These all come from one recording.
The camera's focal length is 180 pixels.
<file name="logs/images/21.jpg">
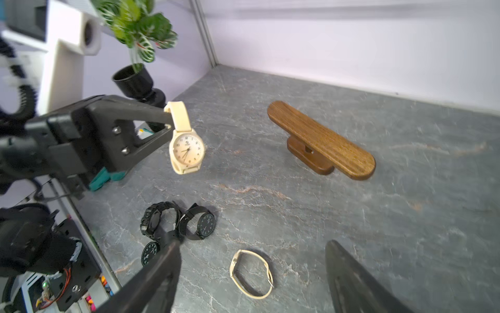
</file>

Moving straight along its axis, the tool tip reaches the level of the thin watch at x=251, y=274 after 11.8 centimeters.
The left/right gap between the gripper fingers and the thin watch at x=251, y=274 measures 0.1 centimeters to the left.
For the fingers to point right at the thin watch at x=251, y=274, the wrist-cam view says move down.
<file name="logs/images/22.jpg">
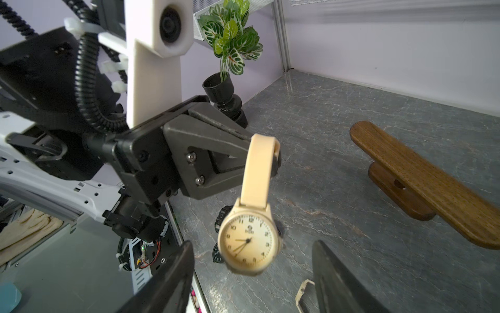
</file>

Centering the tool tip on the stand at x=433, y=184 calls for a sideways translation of 27.8 centimeters to the right.
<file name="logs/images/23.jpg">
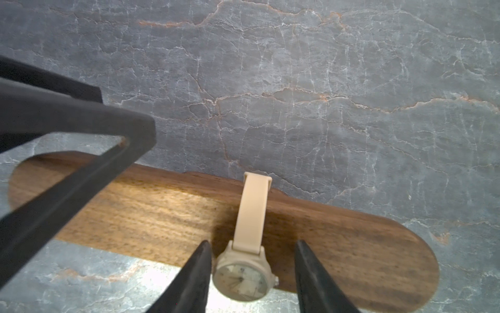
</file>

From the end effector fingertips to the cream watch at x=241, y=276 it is 1.5 centimeters.
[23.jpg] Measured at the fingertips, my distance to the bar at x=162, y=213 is 5.4 centimeters.
